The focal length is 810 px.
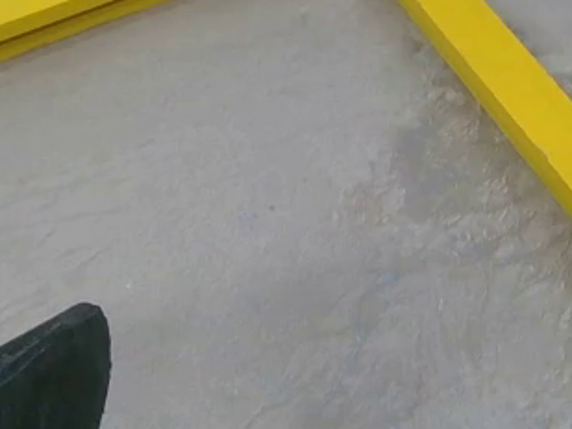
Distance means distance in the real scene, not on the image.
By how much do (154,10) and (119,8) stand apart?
0.042 feet

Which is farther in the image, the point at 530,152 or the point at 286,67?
the point at 286,67

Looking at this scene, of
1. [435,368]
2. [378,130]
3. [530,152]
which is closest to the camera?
[435,368]

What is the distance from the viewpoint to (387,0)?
0.984ft

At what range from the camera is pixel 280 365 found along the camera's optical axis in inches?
8.87

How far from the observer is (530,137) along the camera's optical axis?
245 millimetres

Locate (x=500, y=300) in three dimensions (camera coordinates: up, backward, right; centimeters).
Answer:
(-2.5, -22.9, 6.3)

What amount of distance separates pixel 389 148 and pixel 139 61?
0.318 ft

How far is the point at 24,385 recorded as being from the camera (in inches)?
4.45

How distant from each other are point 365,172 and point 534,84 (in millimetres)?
62

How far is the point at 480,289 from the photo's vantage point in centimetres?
23.2

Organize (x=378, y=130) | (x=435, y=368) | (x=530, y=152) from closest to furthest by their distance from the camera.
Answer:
(x=435, y=368), (x=530, y=152), (x=378, y=130)

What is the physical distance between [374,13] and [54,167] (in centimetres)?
12.6

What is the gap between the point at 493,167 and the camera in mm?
255

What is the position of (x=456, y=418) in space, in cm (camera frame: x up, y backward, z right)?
(-5.5, -21.2, 4.6)

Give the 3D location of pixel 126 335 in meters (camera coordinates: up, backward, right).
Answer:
(-0.035, -0.235, -0.045)

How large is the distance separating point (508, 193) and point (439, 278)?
3.8 centimetres

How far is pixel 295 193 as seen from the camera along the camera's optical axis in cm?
25.7

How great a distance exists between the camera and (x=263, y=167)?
26.3cm

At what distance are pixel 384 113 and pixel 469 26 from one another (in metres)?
0.04

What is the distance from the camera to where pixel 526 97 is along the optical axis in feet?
0.83

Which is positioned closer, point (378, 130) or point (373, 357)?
point (373, 357)
